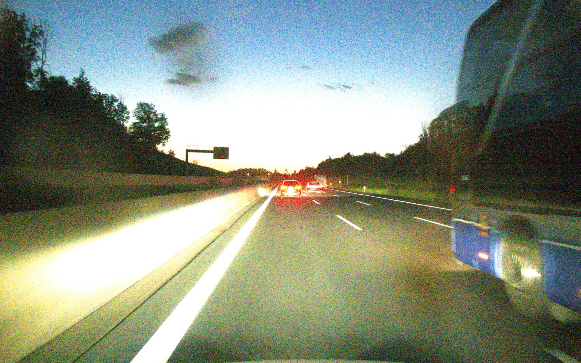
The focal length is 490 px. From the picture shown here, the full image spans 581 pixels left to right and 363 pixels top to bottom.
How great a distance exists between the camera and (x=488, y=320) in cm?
547

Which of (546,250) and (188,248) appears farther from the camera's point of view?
(188,248)

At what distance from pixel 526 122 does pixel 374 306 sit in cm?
275

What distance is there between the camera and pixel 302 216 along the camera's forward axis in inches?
838

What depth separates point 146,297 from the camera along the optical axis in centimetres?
651

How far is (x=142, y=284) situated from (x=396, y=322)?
3925 millimetres

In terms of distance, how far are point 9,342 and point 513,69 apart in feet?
19.9

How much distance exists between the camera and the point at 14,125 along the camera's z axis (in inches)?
2339

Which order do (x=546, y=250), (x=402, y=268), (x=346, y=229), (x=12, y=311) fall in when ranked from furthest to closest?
(x=346, y=229), (x=402, y=268), (x=546, y=250), (x=12, y=311)

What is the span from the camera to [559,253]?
5074mm

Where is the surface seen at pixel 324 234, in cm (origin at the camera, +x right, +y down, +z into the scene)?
(83, 155, 1407)

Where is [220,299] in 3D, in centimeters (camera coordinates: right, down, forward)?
(-96, 149, 627)

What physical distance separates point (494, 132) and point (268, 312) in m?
3.73

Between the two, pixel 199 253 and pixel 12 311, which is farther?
pixel 199 253

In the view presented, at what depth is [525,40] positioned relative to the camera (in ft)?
18.9

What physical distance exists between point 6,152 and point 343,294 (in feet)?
165

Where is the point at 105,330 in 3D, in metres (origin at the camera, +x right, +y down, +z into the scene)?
(-1.96, 1.49, 5.03)

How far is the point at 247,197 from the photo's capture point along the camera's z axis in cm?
3315

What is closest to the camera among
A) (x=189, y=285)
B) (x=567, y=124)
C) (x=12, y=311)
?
(x=12, y=311)

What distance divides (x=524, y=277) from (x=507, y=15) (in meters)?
3.14

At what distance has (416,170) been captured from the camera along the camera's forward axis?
71.5 meters

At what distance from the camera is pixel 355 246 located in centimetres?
1153

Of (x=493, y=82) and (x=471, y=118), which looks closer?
(x=493, y=82)
